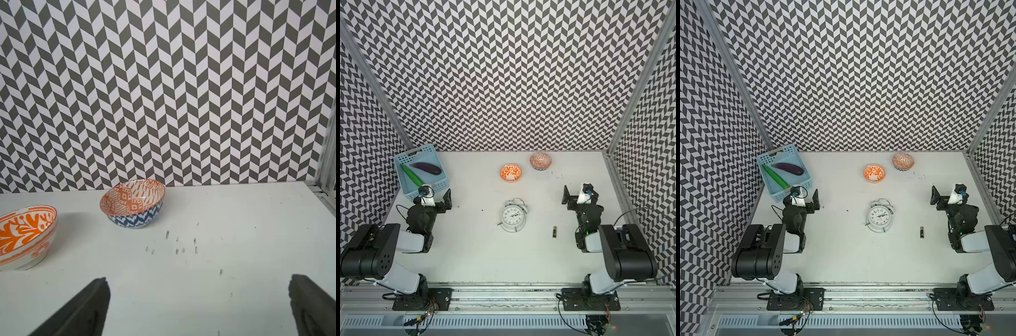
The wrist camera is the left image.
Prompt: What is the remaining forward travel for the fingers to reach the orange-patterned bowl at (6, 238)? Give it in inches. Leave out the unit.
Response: 6.6

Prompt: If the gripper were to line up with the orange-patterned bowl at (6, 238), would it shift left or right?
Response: left

